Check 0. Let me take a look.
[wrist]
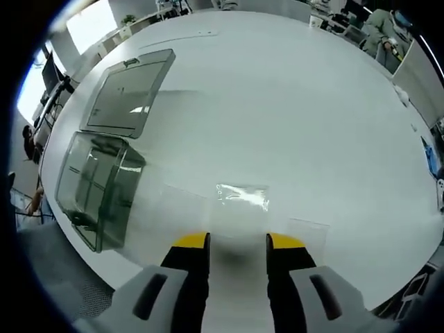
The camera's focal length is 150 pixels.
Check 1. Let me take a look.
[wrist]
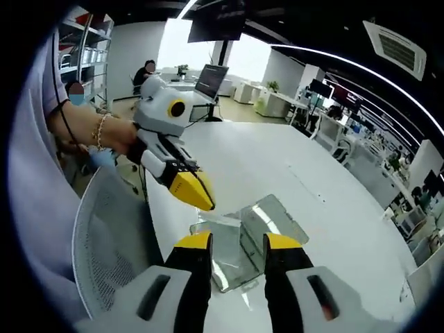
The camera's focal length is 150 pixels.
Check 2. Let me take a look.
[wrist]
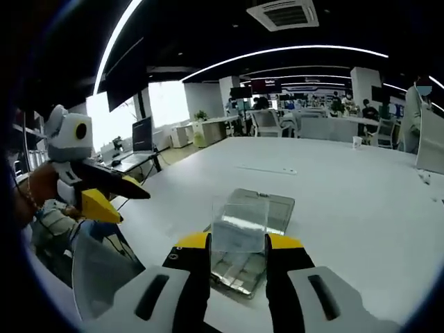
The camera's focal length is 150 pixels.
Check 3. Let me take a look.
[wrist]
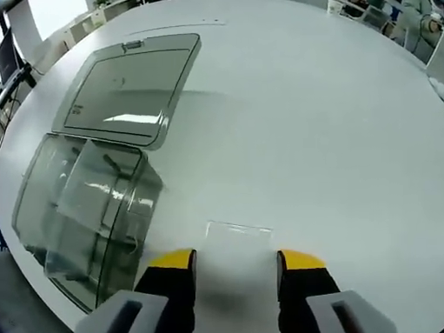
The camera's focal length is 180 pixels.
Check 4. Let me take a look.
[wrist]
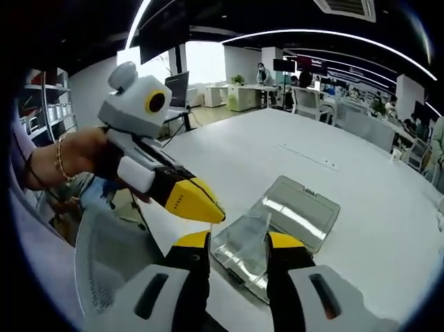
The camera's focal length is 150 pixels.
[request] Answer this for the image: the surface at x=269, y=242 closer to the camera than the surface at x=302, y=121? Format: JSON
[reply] {"result": true}
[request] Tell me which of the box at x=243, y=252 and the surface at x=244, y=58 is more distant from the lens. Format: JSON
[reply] {"result": "surface at x=244, y=58"}
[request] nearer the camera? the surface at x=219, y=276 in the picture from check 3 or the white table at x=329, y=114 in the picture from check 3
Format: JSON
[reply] {"result": "surface at x=219, y=276 in the picture from check 3"}
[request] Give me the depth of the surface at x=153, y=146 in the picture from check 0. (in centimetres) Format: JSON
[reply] {"result_cm": 15.8}
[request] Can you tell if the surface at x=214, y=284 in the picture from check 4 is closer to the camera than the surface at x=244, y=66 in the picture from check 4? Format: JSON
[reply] {"result": true}
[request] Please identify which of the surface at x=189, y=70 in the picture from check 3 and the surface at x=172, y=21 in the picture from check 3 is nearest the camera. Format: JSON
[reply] {"result": "surface at x=189, y=70 in the picture from check 3"}
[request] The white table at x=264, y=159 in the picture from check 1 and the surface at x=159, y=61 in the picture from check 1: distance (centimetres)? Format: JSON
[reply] {"result_cm": 445.6}
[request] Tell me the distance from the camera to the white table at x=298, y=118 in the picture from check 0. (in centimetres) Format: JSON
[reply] {"result_cm": 16.9}
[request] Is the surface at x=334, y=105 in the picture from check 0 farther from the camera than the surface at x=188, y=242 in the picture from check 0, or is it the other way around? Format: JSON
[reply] {"result": "surface at x=334, y=105 in the picture from check 0"}
